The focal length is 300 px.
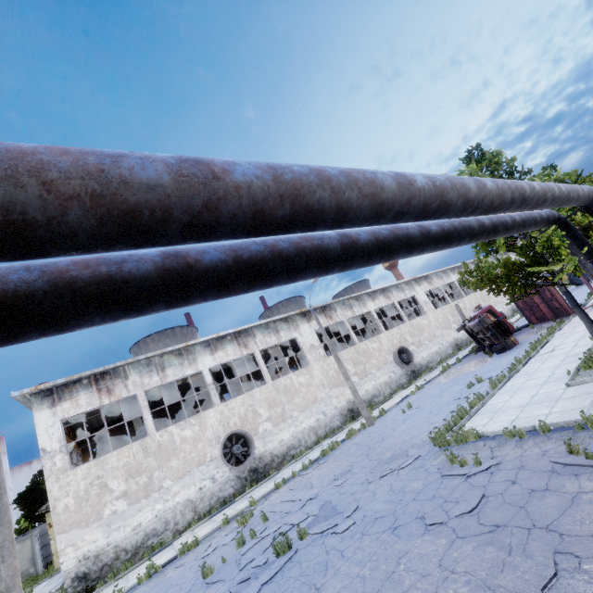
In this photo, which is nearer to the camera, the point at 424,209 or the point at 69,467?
the point at 424,209

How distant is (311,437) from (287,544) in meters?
13.5

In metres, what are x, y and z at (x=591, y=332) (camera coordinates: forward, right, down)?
(10.41, 10.36, 1.25)

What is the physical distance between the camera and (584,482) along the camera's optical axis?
215 inches

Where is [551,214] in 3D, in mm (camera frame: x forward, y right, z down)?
(9250, 7964, -2558)

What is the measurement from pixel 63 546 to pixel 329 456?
13237 mm

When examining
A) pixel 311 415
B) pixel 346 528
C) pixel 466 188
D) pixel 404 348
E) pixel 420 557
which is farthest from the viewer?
pixel 404 348

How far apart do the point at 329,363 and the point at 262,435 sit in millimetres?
8192

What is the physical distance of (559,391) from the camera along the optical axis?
9906 mm

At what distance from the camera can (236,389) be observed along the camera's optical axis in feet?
128

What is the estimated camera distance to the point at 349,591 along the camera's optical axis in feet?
18.6

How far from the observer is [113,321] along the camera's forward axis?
8.18 feet

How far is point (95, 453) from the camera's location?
1403 inches

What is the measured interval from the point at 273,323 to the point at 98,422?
2087 cm

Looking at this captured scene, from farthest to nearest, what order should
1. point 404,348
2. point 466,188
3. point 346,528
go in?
1. point 404,348
2. point 346,528
3. point 466,188

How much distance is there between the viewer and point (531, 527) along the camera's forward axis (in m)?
5.04

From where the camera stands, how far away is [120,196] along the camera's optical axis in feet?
5.16

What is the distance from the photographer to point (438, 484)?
7.92m

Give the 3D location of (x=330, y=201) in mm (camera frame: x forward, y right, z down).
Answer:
(2479, 283, -794)

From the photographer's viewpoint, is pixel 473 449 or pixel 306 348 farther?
pixel 306 348

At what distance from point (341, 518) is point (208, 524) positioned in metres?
10.1

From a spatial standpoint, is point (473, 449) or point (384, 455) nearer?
point (473, 449)

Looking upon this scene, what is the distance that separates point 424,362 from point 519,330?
8788 mm
